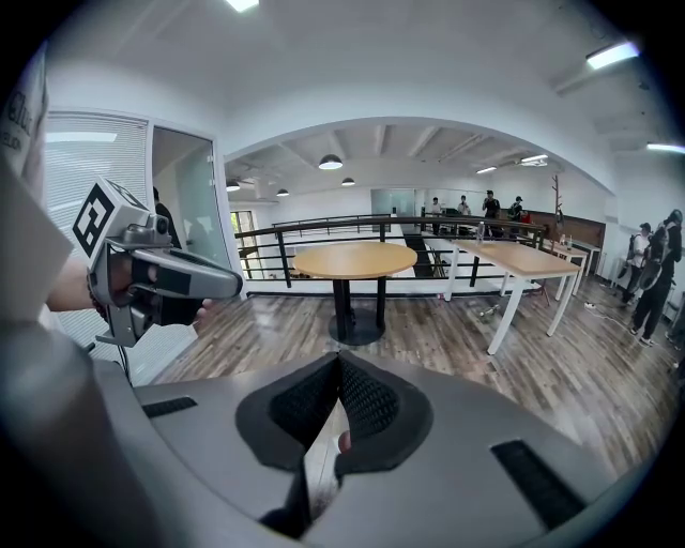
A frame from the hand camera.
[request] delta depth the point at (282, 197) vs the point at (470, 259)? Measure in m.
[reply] 4.71 m
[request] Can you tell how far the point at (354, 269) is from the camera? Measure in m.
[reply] 0.95 m
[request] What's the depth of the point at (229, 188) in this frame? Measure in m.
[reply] 3.50 m
